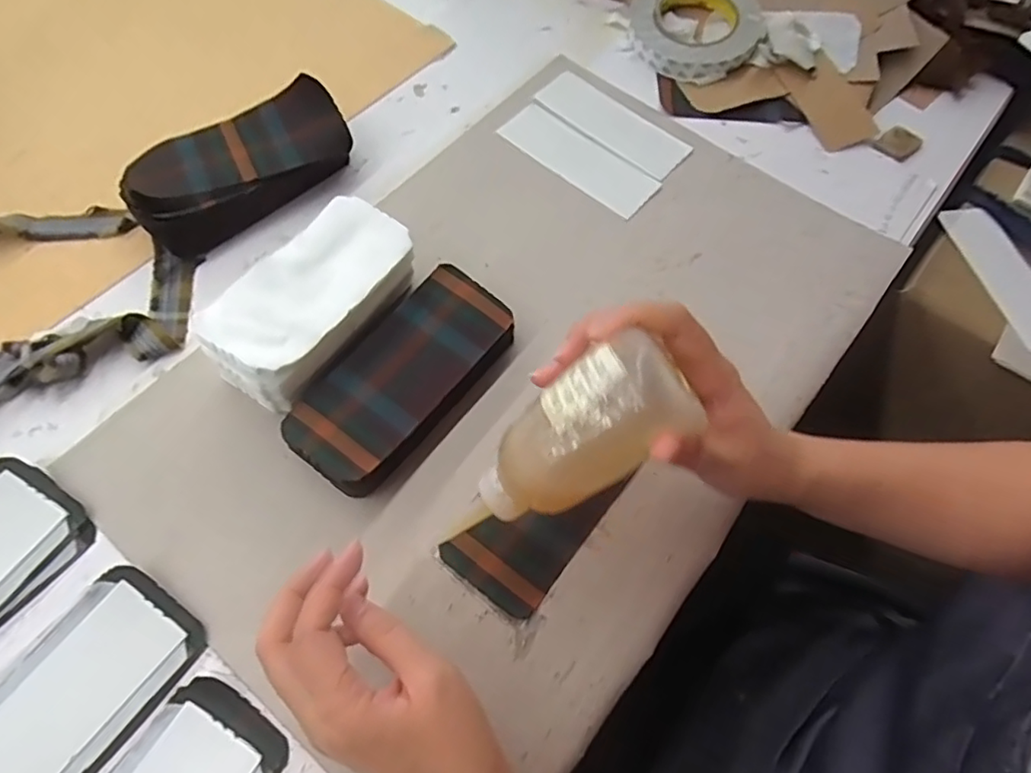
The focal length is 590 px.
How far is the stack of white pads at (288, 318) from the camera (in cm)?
41.8
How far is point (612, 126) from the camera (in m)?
0.546
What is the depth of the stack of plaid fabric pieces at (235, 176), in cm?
48.2
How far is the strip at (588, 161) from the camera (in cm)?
53.4
